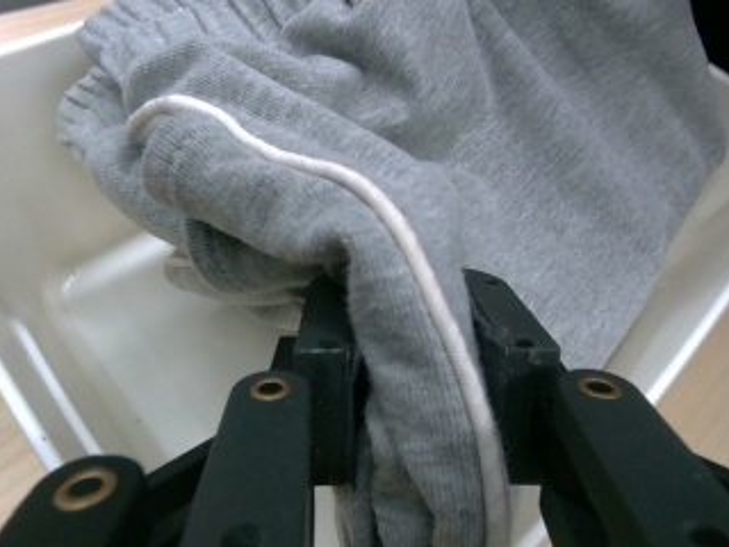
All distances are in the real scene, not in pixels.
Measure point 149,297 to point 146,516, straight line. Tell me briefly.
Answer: They're about 0.177 meters apart.
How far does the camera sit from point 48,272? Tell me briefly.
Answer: Looks like 0.210 meters.
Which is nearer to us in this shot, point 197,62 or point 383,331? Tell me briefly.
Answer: Point 383,331 sits closer.
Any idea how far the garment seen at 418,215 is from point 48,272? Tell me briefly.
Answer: My estimate is 0.193 meters.
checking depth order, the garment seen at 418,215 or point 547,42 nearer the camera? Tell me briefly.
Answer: The garment seen at 418,215 is closer to the camera.
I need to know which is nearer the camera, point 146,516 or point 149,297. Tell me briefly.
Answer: Point 146,516, it seems.
